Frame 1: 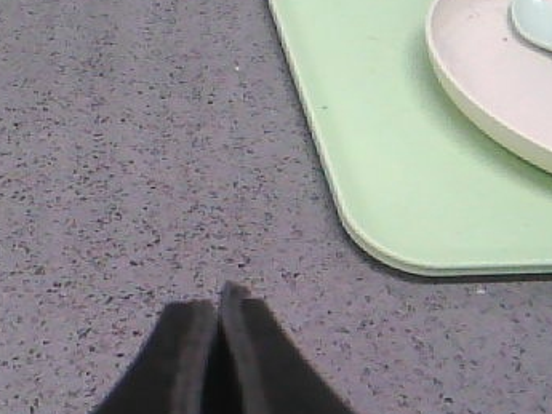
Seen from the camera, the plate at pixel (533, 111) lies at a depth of 428 mm.
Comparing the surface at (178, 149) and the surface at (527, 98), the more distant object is the surface at (527, 98).
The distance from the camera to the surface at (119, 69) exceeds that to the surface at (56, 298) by 107 mm.
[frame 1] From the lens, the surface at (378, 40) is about 460 mm away.
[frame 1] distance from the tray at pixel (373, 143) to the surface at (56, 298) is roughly 176 mm
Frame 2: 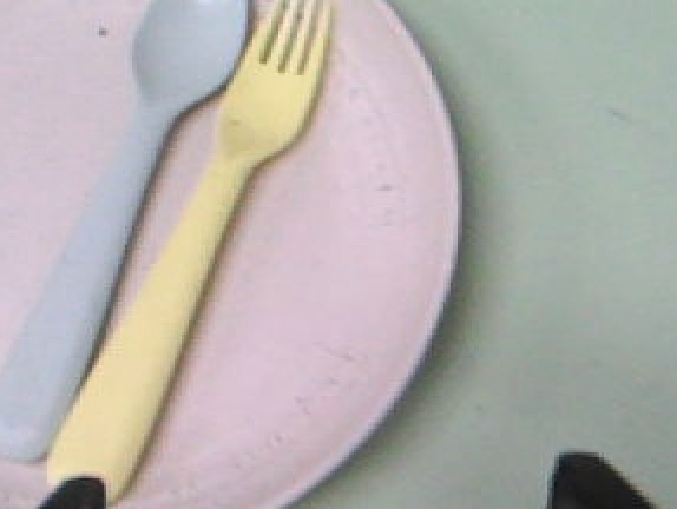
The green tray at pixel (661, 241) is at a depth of 330 mm.
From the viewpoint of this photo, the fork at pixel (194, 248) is 321 mm away.
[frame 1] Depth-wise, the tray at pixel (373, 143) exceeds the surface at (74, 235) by 72 mm.
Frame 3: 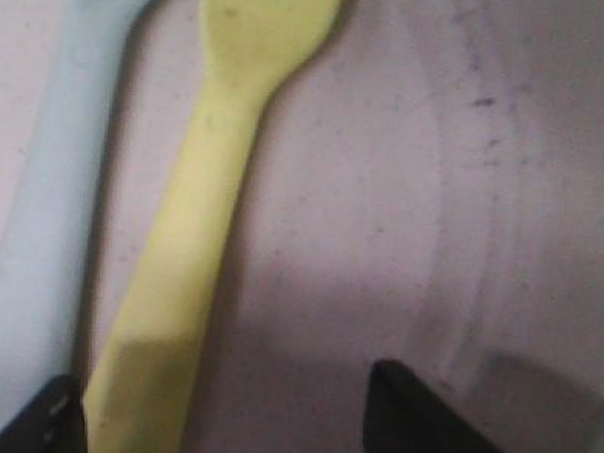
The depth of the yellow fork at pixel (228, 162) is 130 mm.
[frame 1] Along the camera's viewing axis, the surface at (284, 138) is 387 mm out.
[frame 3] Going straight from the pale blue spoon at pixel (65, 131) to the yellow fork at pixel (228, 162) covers 30 mm.
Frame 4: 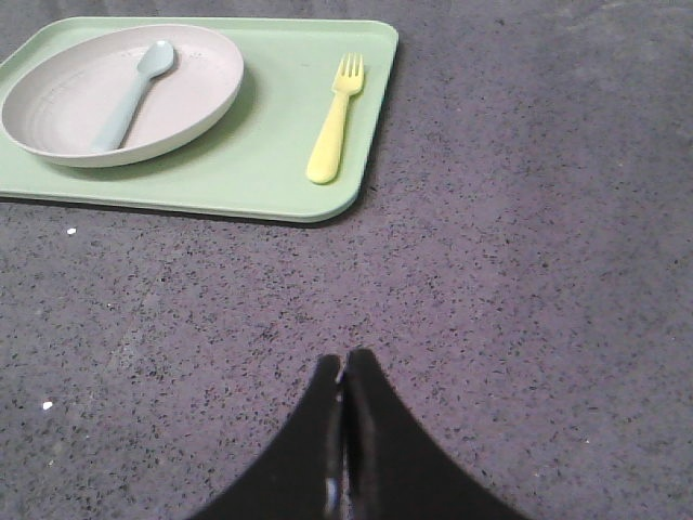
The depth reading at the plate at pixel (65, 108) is 461 mm.
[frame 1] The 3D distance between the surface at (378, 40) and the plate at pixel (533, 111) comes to 95 mm.
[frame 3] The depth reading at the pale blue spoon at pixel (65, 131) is 131 mm.
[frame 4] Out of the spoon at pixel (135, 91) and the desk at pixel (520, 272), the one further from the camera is the spoon.
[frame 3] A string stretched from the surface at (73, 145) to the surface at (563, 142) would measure 84 mm.
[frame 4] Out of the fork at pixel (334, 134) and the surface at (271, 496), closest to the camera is the surface at (271, 496).
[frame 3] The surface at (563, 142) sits 134 mm from the camera.
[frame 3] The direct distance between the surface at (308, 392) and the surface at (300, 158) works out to 41 mm.
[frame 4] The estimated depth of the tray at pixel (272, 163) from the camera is 401 mm.
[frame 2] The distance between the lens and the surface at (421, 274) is 309 mm.
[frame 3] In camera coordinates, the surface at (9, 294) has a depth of 130 mm.
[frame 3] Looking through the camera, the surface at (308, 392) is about 135 mm away.
